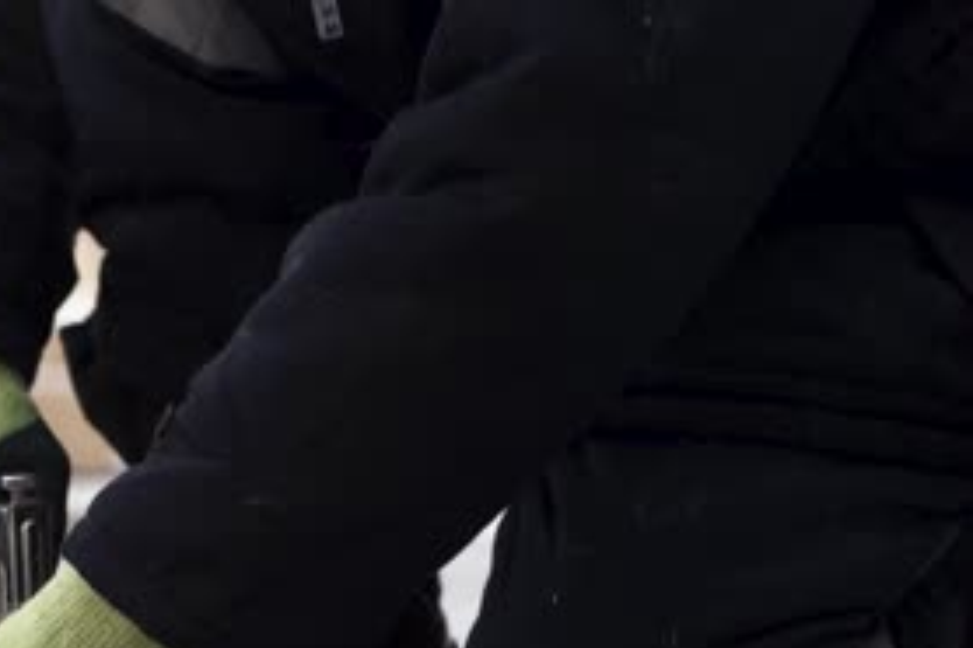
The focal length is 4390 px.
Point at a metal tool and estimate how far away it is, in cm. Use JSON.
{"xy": [19, 544], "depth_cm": 201.3}
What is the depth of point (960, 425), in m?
2.025
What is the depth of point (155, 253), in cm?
216.5
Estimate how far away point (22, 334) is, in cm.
215.3
